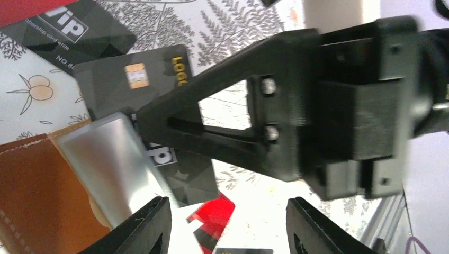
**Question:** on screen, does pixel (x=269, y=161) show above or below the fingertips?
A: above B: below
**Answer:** A: above

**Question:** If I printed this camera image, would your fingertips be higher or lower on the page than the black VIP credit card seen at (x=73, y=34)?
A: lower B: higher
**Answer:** A: lower

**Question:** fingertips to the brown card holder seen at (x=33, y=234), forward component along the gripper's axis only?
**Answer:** 1.3cm

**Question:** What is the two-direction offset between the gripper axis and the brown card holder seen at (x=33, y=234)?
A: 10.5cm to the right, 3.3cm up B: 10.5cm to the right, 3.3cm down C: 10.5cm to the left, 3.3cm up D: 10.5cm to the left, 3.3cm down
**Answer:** D: 10.5cm to the left, 3.3cm down

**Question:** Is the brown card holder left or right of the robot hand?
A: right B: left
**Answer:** B: left

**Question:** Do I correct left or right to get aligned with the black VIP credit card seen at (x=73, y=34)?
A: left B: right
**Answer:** A: left

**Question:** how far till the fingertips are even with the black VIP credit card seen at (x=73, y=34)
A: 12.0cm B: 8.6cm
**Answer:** B: 8.6cm

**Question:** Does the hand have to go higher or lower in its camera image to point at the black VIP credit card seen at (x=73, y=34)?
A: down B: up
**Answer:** B: up

